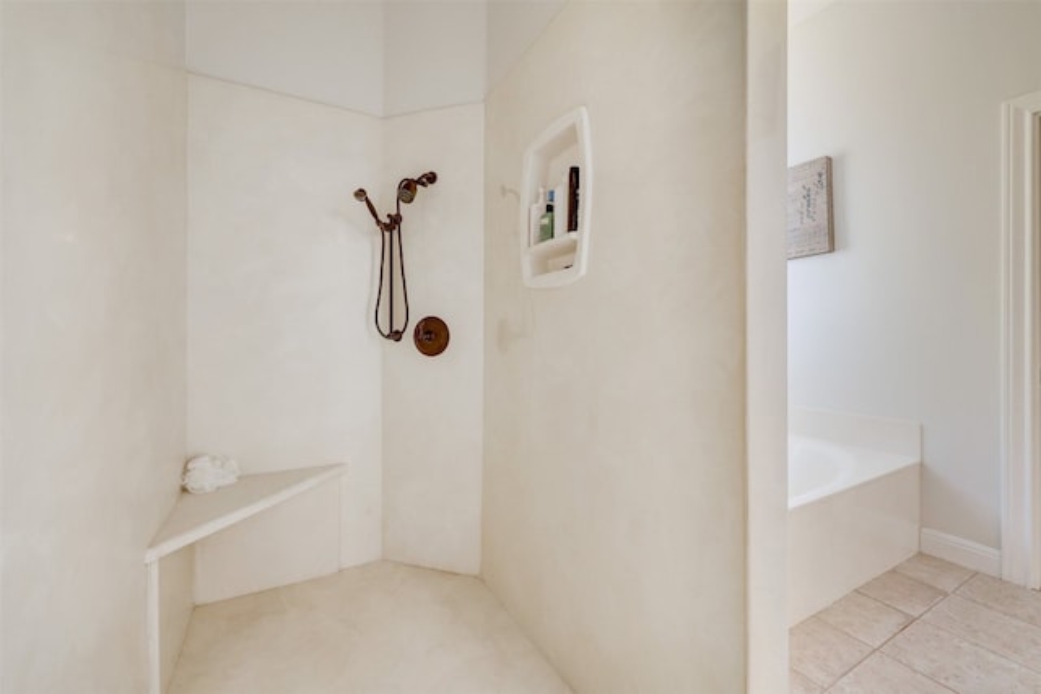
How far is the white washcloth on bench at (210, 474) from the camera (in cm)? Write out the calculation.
Endpoints: (181, 478), (239, 468)
True span: about 21.7 cm
Span in the image = sqrt((239 - 181)^2 + (478 - 468)^2) = 59 px
Focal length: about 440 px
Depth = focal length * true span / span in the image = 440 * 21.7 / 59 = 161.8 cm
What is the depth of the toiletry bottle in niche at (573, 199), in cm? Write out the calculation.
Endpoints: (573, 166), (573, 231)
True span: about 19.6 cm
Span in the image = 231 - 166 = 65 px
Depth = focal length * true span / span in the image = 440 * 19.6 / 65 = 132.7 cm
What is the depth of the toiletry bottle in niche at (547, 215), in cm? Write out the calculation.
Endpoints: (547, 190), (546, 240)
True span: about 16.6 cm
Span in the image = sqrt((547 - 546)^2 + (240 - 190)^2) = 50 px
Depth = focal length * true span / span in the image = 440 * 16.6 / 50 = 146.1 cm
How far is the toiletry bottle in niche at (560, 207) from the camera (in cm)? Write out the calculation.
Endpoints: (562, 177), (562, 236)
True span: about 18.3 cm
Span in the image = 236 - 177 = 59 px
Depth = focal length * true span / span in the image = 440 * 18.3 / 59 = 136.5 cm
